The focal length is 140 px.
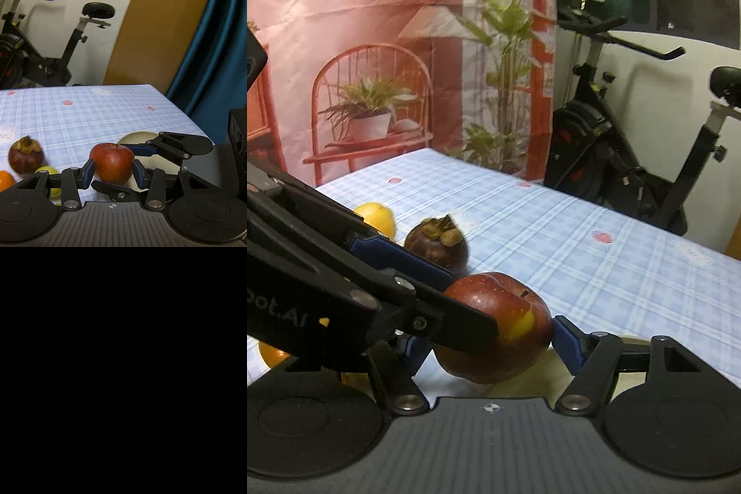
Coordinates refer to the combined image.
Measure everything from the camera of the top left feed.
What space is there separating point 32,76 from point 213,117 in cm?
117.7

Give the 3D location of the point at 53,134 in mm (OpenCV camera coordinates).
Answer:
(-137, 20, 252)

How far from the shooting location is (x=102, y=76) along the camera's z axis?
4.074ft

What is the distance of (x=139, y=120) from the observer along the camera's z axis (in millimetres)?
382

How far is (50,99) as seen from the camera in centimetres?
33.2

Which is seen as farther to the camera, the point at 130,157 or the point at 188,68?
the point at 188,68

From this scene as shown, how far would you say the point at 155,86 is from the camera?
2.180ft

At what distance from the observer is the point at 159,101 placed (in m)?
0.526

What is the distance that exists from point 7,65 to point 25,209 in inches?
46.32

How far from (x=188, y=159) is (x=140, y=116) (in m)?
0.264

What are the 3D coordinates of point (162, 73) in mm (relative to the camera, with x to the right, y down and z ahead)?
(184, -235, 619)

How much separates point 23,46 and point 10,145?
921 mm

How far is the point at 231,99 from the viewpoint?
412 mm

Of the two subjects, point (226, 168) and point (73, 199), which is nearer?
point (73, 199)

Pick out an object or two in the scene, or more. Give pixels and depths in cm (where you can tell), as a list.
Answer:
- blue checked tablecloth [77,118]: 31.2 cm
- red apple [113,164]: 14.4 cm
- beige plate [135,137]: 29.4 cm
- exercise bike [43,57]
- mangosteen [25,158]: 14.8 cm
- teal curtain [220,66]: 44.3 cm

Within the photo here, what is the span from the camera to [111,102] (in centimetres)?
40.8

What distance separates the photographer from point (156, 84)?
2.169ft

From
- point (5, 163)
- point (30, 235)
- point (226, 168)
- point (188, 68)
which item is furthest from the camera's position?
point (188, 68)
